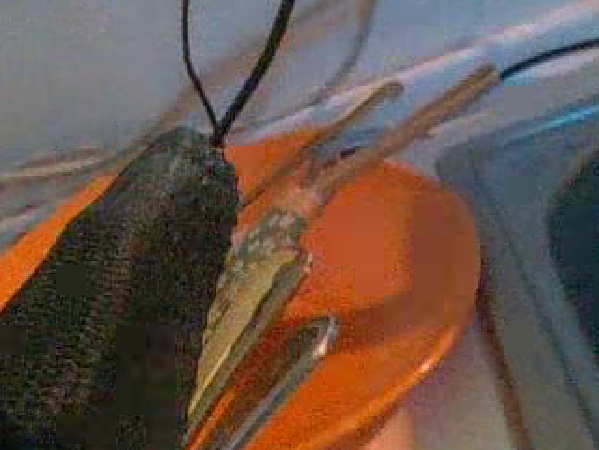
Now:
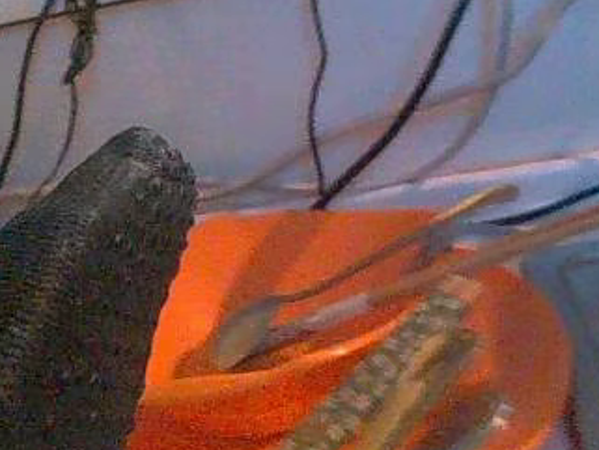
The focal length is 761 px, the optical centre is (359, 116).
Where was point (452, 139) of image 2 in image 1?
[343, 49]
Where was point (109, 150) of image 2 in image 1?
on the gripper
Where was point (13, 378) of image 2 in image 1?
on the gripper
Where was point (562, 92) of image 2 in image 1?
out of view
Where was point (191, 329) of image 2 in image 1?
hidden
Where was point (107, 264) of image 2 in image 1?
on the gripper
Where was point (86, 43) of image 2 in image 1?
out of view
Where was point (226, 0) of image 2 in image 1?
out of view
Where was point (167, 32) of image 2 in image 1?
out of view
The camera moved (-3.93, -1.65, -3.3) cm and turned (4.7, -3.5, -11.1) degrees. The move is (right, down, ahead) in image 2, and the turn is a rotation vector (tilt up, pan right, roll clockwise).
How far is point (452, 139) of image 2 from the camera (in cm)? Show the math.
In image 1: (343, 49)
Lens distortion: small
With the camera's turn undone = (343, 49) rotated by (-4.7, 3.5, 11.1) degrees = (396, 114)
Shift in x = 396 - 452 = -56 px
Pixels from centre = 396 - 359 = 37 px
Depth = (focal length · move right - pixels from centre · move ahead) / shift = (761 · (-3.93) - 37 · (-3.3)) / (-56) = (-2990.73 - (-122.1)) / (-56) = -2868.63 / (-56) = 51.2 cm
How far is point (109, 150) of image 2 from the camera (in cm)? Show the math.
In image 1: it moves with the camera, so can't triangulate
Depth ≈ 9.4 cm
